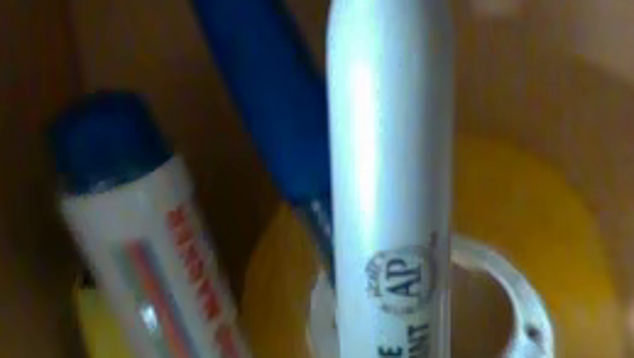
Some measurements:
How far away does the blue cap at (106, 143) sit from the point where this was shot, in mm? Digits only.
97
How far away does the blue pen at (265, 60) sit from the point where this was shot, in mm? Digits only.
107
